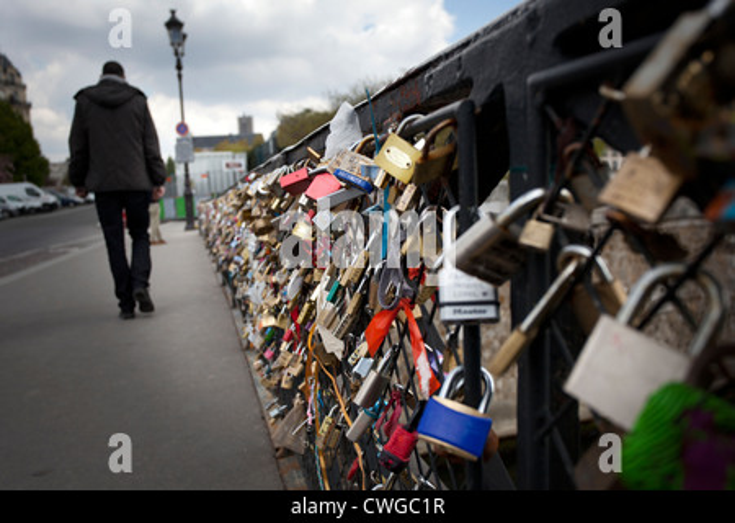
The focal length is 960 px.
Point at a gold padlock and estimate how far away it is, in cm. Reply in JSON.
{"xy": [436, 154], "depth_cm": 64.7}
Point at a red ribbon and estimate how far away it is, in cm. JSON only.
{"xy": [415, 337], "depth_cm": 72.2}
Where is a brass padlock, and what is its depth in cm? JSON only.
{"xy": [642, 188], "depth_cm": 45.5}
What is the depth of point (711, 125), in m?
0.415
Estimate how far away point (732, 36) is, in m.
0.419
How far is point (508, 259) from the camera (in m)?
0.553
